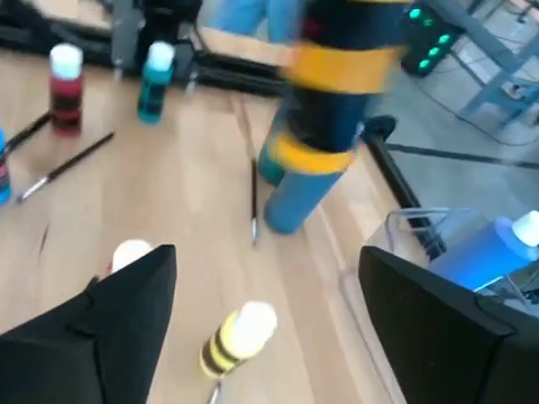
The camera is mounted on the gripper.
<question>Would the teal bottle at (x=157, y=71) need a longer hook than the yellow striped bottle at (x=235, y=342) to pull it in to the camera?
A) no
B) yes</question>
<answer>B)</answer>
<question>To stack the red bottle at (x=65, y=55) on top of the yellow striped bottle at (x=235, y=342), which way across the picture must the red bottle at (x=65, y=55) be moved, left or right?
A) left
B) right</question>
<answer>B)</answer>
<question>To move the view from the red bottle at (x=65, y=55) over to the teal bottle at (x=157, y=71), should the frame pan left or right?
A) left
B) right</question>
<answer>B)</answer>
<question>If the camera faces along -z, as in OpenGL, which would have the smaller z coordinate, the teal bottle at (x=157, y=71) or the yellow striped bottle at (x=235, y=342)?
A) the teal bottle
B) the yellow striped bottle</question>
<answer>A)</answer>
